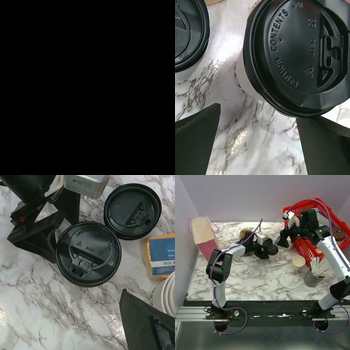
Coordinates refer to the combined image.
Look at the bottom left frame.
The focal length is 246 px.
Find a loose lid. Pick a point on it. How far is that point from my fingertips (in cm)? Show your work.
Where the fingertips would meet: pixel (49, 299), depth ≈ 14.9 cm
Loose lid: pixel (132, 210), depth ≈ 41.6 cm
Ahead = object depth - fingertip depth = 41.6 - 14.9 = 26.7 cm
Right of the fingertips ≈ 13.0 cm
Down from the fingertips ≈ -11.5 cm
Straight-line distance = √(ahead² + right² + down²) = √(26.7² + 13.0² + (-11.5)²) = 31.8 cm
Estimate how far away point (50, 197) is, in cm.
28.2
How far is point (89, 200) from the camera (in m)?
0.46
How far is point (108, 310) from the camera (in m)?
0.43
